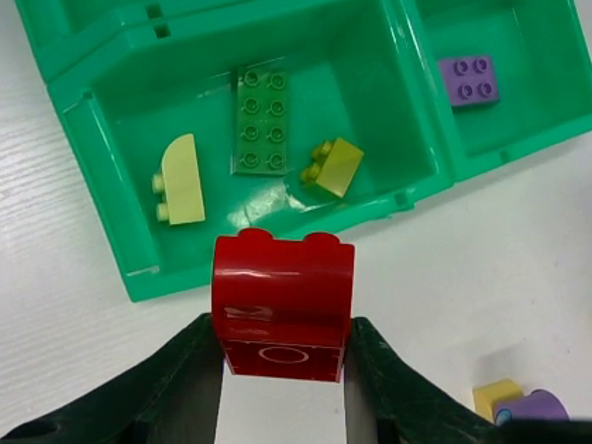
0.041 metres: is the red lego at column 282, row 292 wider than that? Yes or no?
No

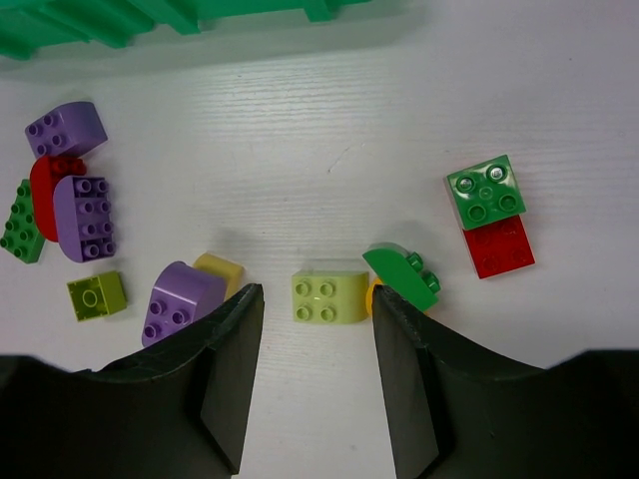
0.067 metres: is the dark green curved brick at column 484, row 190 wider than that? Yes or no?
No

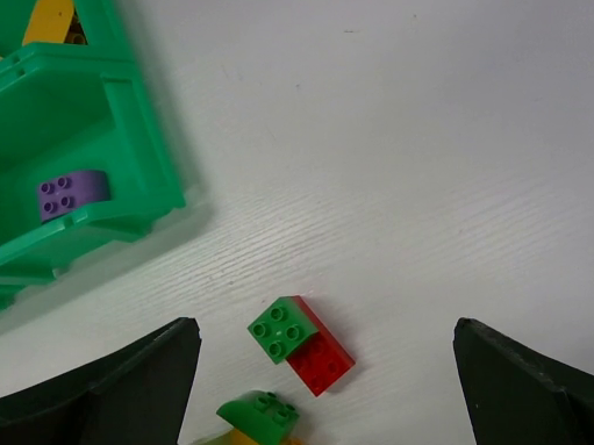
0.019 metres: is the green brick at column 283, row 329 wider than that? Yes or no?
Yes

